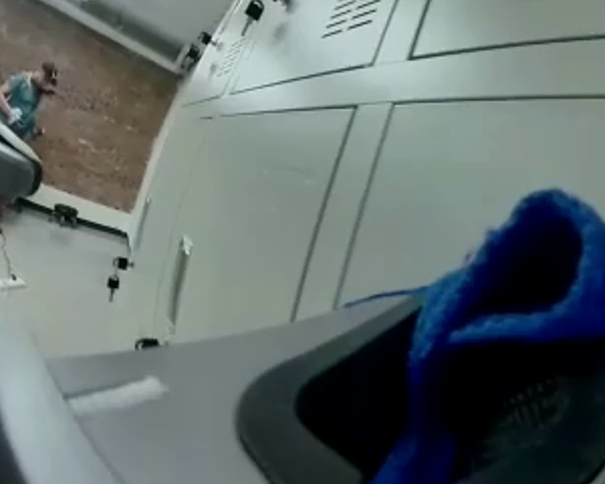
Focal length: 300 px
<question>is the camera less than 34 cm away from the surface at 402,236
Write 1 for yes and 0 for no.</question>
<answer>1</answer>
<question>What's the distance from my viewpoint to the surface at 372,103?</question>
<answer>approx. 16.8 cm</answer>
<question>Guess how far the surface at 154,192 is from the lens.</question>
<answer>approx. 58.0 cm</answer>
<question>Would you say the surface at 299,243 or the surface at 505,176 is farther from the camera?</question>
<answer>the surface at 299,243</answer>
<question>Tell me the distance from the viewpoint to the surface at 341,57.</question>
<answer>approx. 20.4 cm</answer>
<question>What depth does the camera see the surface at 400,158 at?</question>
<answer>approx. 14.5 cm</answer>
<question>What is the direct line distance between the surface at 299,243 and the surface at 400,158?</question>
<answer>approx. 8.6 cm</answer>
